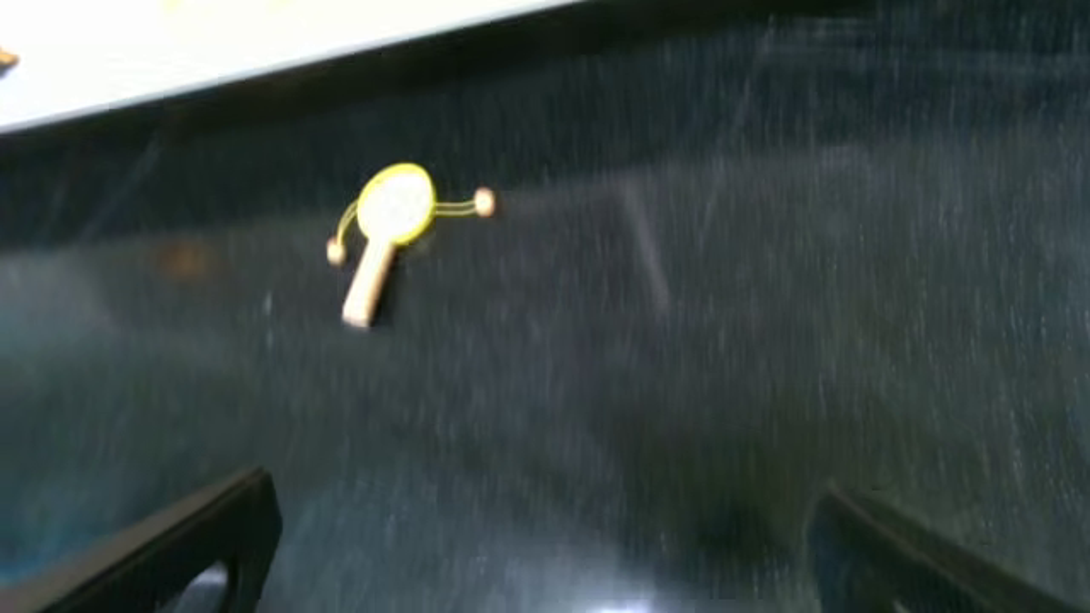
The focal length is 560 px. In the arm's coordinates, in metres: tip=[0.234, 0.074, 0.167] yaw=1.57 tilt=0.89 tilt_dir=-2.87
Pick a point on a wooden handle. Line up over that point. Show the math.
Wooden handle: pixel (365, 290)
Spot straight below the gripper: (659, 506)
Error right in the image ≈ -0.159 m
Error up in the image ≈ 0.112 m
Image right, in the arm's axes = (cos(yaw), sin(yaw)) = (cos(1.57), sin(1.57)) = (0.001, 1.000)
Image up, in the arm's axes = (-sin(yaw), cos(yaw)) = (-1.000, 0.001)
Move = error right × image right + error up × image up = -0.159 × (0.001, 1.000) + 0.112 × (-1.000, 0.001) = (-0.112, -0.159) m
Target = tip + move = (0.234, 0.074) + (-0.112, -0.159) = (0.122, -0.085) m
Length of the move = √((-0.112)² + (-0.159)²) = 0.194 m
Lined up already (within 0.02 m)? 0.194 ≥ 0.02, so no
